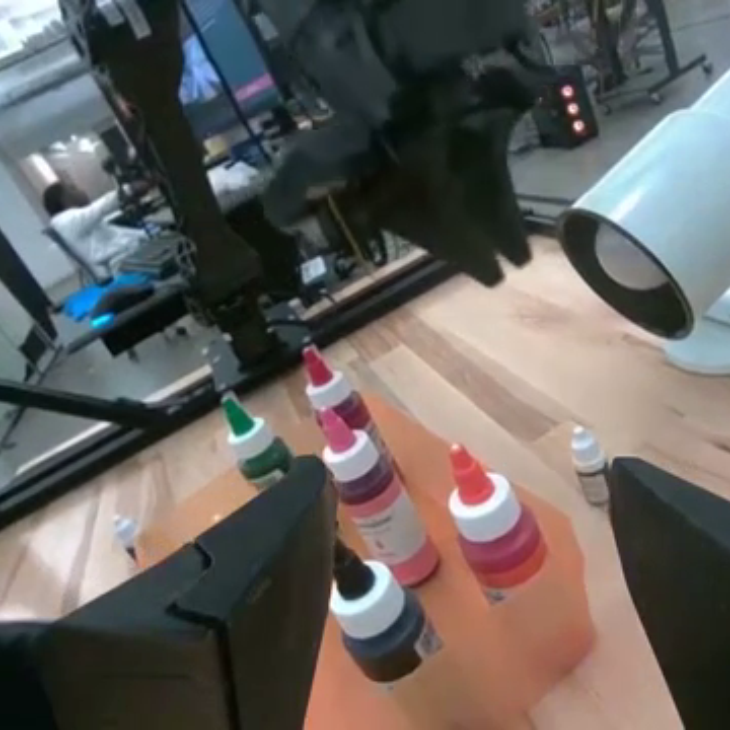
Input: So in this frame, is the gripper off to the left or the right of the big white cylinder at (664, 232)?
Output: left
Input: On the image's horizontal axis, does the big white cylinder fall left or right of the tiny dark food coloring bottle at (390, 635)?
Output: right
Input: Vertically in the frame, which direction is the big white cylinder from the tiny dark food coloring bottle: down or up?
Output: up
